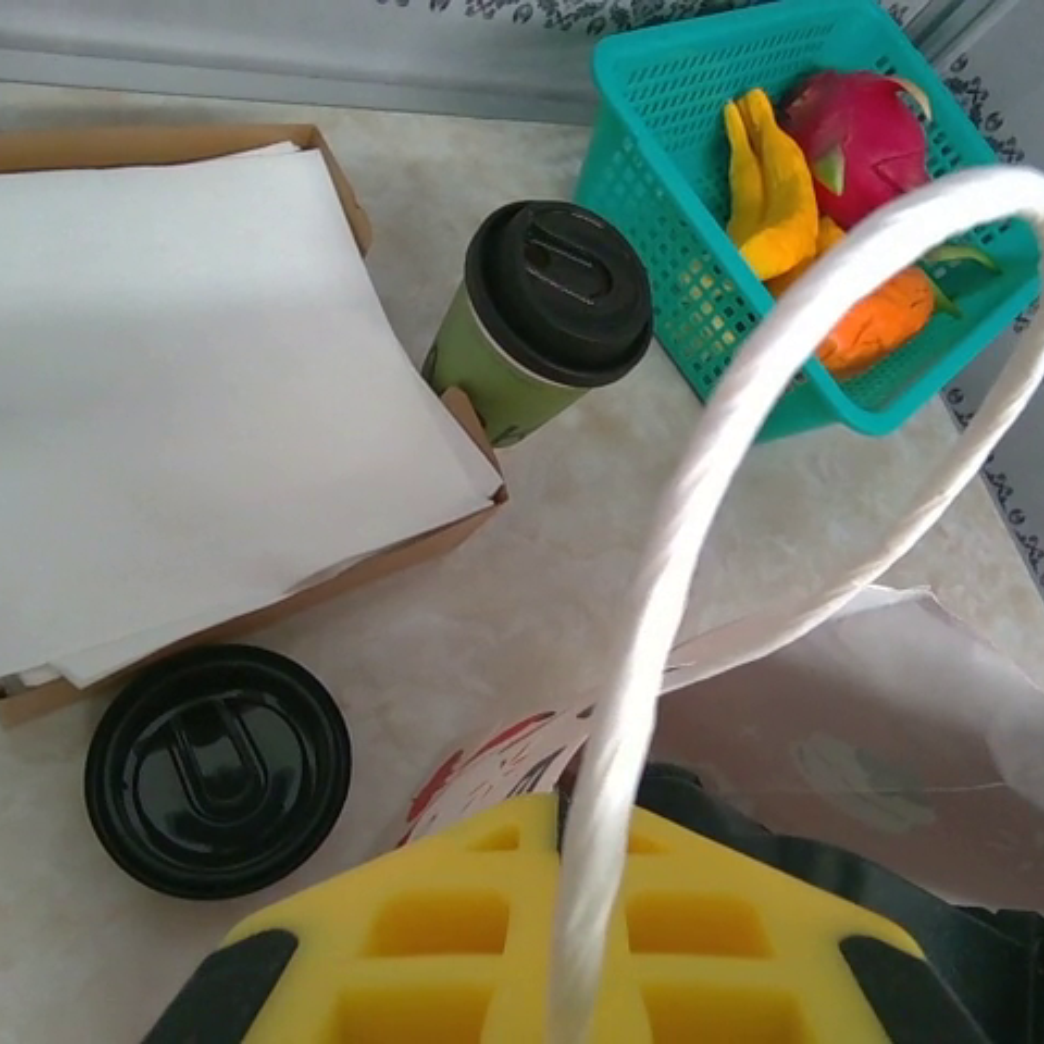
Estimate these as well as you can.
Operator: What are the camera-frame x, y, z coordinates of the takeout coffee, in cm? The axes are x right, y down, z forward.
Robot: (-1.1, -9.0, 34.3)
